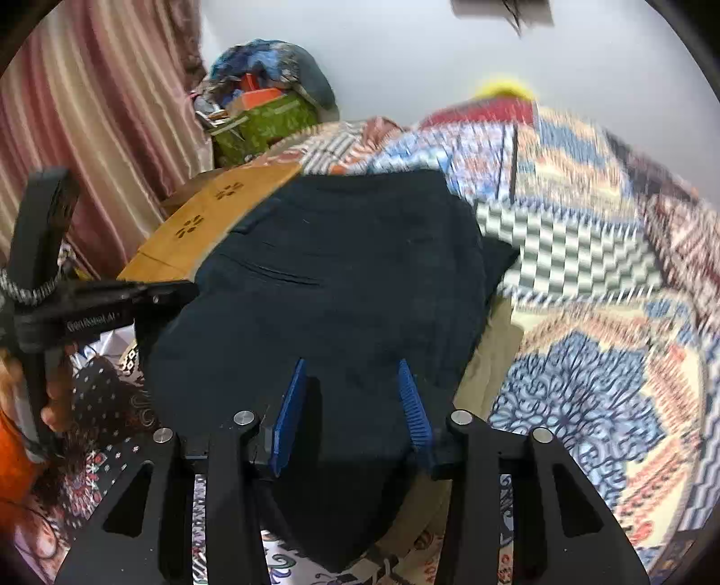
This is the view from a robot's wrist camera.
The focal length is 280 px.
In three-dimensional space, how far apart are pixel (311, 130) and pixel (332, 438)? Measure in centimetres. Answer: 100.0 centimetres or so.
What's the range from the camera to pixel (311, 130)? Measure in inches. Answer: Estimated at 33.6 inches.
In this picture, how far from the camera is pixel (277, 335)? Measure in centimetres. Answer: Its depth is about 15.5 centimetres.
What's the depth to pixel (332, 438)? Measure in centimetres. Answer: Close to 10.9 centimetres.
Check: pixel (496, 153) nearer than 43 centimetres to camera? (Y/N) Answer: Y.
